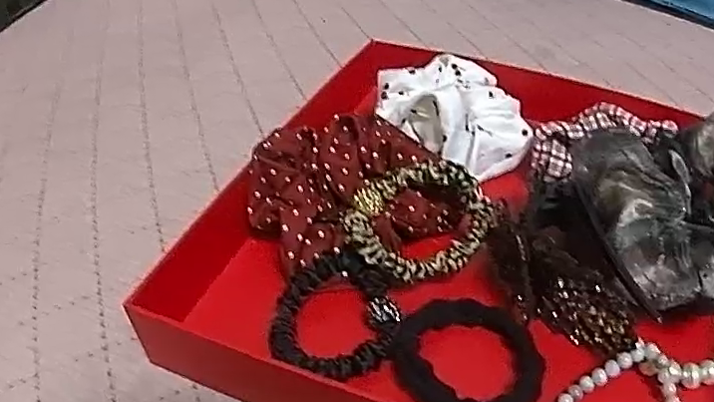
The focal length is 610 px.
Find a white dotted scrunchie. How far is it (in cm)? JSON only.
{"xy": [458, 111], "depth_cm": 28.1}
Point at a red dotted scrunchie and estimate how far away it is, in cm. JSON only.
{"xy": [308, 181], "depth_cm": 27.3}
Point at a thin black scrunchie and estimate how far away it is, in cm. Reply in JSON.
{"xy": [323, 320], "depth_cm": 24.8}
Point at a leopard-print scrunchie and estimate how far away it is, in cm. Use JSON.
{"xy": [423, 220], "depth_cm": 26.7}
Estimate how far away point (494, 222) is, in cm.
25.0
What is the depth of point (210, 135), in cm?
35.4
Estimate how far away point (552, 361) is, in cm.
23.2
